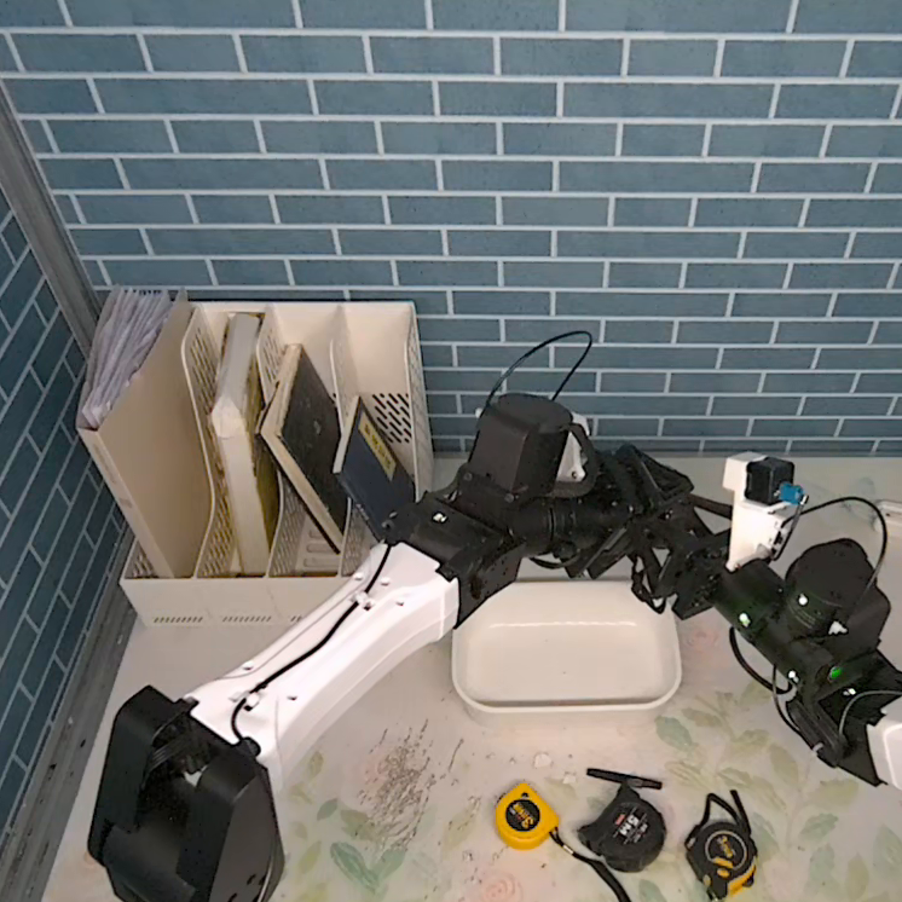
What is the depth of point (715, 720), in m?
0.98
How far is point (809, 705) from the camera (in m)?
0.66
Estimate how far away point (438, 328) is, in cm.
110.7
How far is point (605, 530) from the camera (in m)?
0.72
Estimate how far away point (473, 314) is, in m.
1.09
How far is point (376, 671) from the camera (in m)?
0.55
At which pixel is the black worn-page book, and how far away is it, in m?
(299, 432), 1.004 m
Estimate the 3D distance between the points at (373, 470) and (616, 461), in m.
0.42
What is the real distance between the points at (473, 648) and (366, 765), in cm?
17.9
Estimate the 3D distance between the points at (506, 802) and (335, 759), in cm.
19.4
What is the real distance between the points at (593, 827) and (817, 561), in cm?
37.9
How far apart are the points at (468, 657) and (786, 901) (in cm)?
41.9
